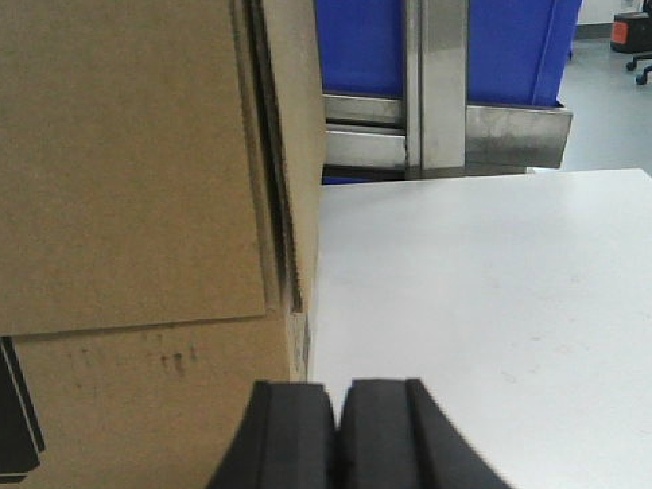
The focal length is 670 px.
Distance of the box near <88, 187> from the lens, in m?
0.235 m
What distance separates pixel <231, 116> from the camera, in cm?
22.8 cm
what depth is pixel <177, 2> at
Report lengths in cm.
21.1 cm
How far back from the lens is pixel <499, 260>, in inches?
21.7 in
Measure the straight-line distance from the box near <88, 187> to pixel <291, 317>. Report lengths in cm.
10.4 cm
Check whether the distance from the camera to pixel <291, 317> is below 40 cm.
Yes
